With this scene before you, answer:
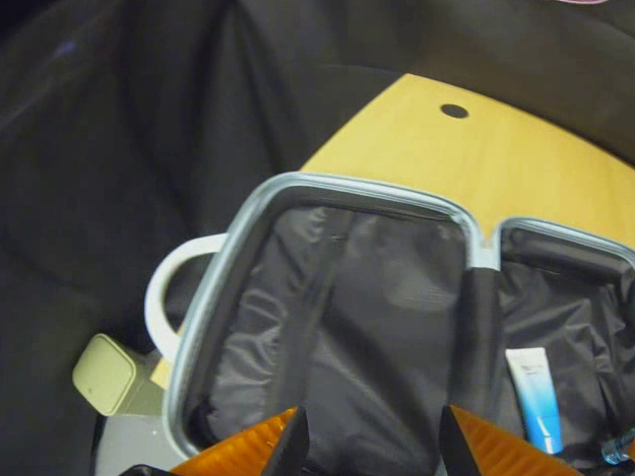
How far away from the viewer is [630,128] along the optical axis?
39.0cm

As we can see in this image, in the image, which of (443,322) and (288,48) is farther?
(288,48)

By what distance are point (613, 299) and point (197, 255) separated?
1.612 ft

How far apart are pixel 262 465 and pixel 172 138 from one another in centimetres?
78.6

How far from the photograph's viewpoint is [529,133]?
1.648 feet

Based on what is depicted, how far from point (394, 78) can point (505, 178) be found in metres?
0.43

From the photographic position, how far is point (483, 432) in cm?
8.5

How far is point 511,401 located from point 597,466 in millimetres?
140

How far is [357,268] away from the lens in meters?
0.30

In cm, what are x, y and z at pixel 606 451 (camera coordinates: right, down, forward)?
(27.9, 23.4, 15.4)

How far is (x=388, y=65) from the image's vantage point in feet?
2.14

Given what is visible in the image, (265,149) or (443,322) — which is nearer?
(443,322)

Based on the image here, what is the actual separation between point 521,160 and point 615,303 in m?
0.30

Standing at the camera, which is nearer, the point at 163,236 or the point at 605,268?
the point at 605,268

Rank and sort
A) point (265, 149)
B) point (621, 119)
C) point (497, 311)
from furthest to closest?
point (265, 149) > point (621, 119) > point (497, 311)

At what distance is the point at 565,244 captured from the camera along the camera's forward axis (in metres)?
0.28

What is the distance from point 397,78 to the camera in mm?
672

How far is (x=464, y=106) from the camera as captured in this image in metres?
0.56

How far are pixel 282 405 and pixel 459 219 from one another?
25.5cm

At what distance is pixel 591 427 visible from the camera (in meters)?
0.19

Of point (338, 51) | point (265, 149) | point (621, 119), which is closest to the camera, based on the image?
point (621, 119)

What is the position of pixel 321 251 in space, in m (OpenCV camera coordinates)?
(0.004, 0.014, 0.318)

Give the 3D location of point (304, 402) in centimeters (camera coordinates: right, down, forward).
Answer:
(-1.6, 14.5, 22.6)
